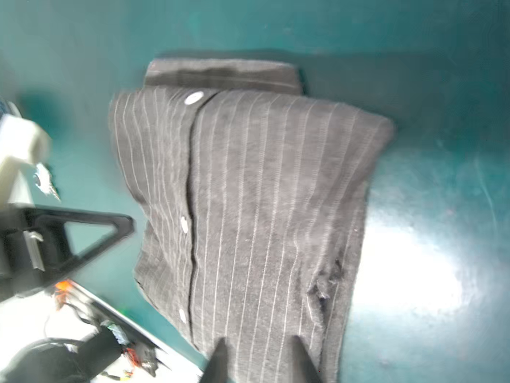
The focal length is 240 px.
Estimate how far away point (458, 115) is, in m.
0.127
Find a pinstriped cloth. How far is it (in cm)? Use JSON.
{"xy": [246, 167], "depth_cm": 16.7}
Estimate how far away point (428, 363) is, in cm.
17.1
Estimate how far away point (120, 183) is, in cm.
32.0
